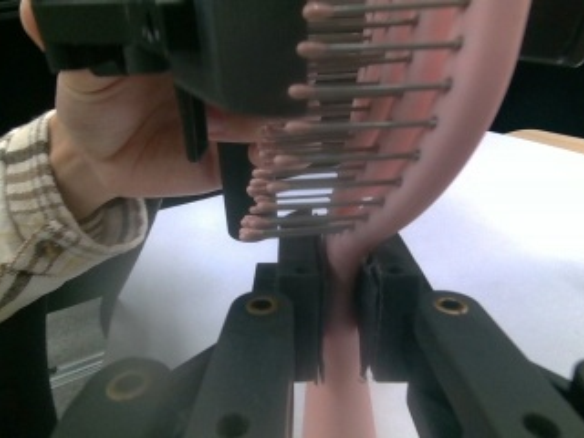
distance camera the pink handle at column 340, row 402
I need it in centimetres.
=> 8.8cm
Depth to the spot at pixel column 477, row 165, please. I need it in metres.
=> 0.462m
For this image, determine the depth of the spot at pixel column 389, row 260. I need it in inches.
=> 3.2in
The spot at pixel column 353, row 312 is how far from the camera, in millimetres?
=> 87mm
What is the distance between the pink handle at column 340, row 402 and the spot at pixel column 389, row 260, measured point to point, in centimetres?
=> 3.4cm
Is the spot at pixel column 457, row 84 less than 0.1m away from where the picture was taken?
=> Yes
